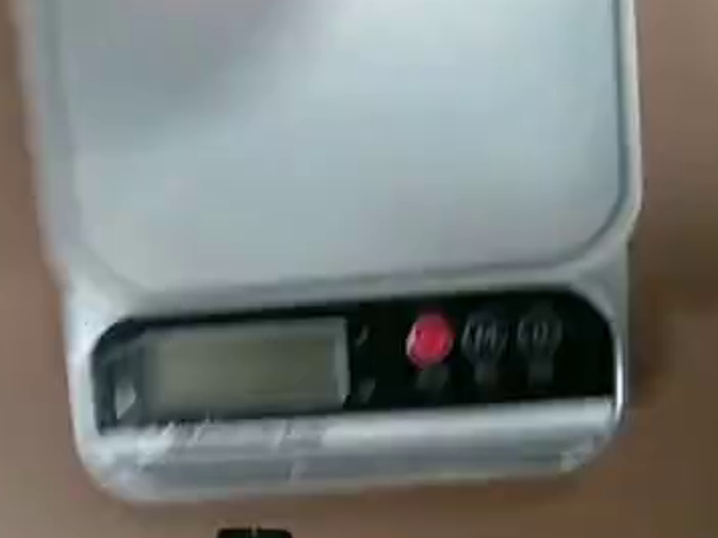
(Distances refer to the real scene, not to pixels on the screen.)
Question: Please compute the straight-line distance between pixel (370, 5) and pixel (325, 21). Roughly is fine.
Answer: 1 centimeter

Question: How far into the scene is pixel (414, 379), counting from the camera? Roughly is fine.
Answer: 21 centimeters

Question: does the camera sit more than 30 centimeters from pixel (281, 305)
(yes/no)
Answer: no

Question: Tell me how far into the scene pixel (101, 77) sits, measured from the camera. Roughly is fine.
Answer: 18 centimeters

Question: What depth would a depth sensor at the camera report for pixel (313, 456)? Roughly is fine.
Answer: 21 centimeters

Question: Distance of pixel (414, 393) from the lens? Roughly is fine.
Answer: 21 centimeters

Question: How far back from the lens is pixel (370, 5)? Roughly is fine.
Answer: 19 centimeters

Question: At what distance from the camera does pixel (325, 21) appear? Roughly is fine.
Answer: 19 centimeters

